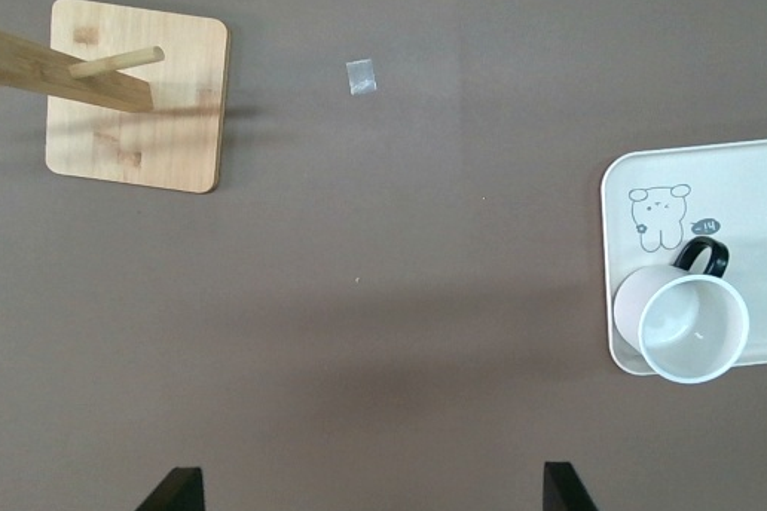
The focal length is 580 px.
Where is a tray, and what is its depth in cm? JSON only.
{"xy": [757, 195], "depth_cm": 55.0}
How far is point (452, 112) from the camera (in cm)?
54.1
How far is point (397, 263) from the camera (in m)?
0.56
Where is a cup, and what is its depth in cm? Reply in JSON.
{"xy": [684, 320], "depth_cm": 57.0}
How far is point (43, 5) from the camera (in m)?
0.53
